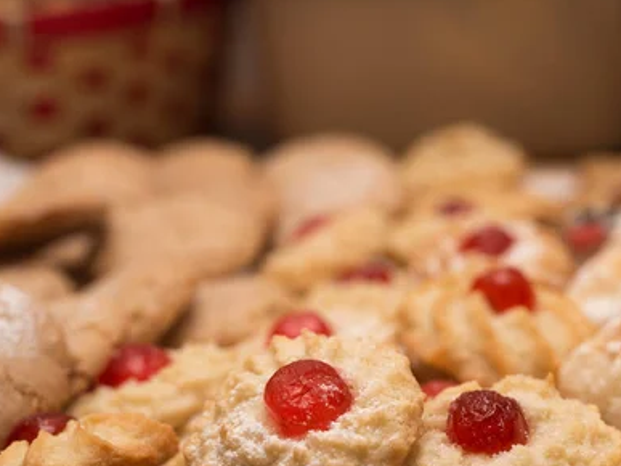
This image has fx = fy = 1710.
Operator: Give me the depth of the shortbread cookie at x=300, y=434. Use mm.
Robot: 345 millimetres
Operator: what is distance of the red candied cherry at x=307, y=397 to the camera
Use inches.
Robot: 13.8 inches
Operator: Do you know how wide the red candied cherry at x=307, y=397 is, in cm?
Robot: 1.7 centimetres
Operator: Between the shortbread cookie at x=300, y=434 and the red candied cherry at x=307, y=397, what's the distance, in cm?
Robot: 0.8 centimetres
